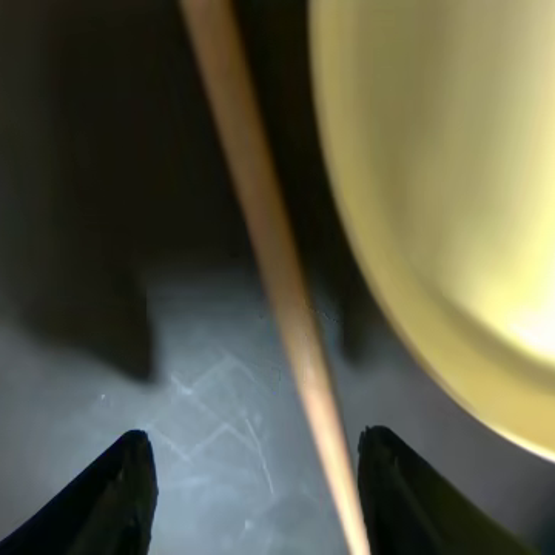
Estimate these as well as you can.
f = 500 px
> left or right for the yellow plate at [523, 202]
right
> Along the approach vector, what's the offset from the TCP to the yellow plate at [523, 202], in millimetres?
23
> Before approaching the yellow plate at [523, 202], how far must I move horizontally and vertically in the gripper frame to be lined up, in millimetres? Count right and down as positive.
54, -43
